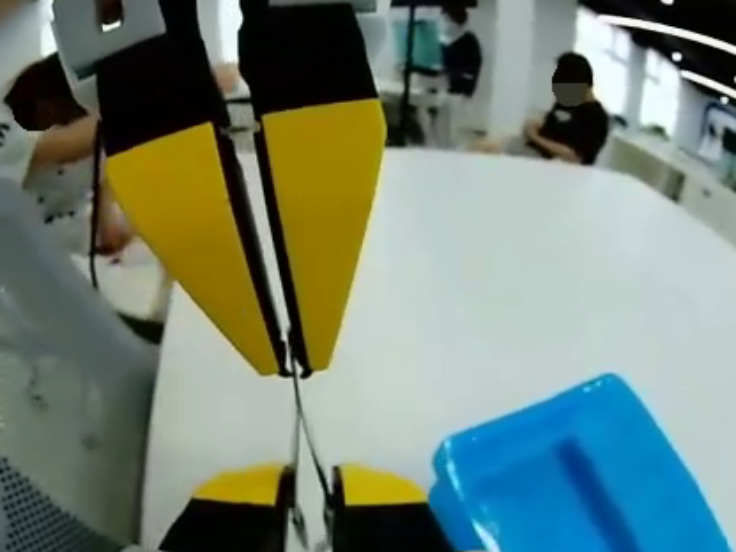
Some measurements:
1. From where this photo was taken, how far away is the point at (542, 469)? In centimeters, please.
Maybe 17.2cm.
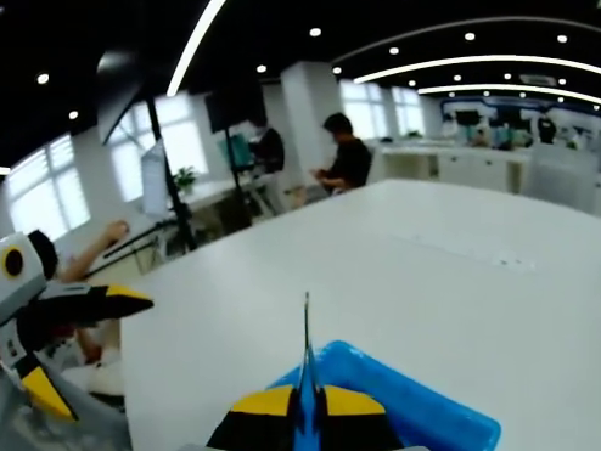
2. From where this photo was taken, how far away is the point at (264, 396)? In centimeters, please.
Maybe 7.9cm.
